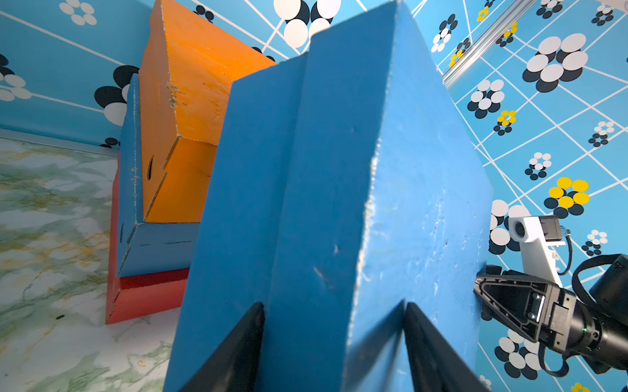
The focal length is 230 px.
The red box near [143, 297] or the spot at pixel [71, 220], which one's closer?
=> red box near [143, 297]
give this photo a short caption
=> robot gripper at a blue box
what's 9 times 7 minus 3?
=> 60
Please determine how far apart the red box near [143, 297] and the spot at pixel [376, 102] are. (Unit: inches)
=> 16.1
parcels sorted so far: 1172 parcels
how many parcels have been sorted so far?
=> 1172 parcels
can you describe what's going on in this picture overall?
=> a big blue box fills the middle of the view, with dark gripper fingers at the bottom edge. behind it are more boxes in orange, blue and red on a marble-patterned surface. the backdrop is light blue with white lines and flowers, and there's a black and white robot arm on the right.
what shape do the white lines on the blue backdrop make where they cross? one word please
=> diamonds
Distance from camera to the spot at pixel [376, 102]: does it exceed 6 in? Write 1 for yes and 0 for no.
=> 0
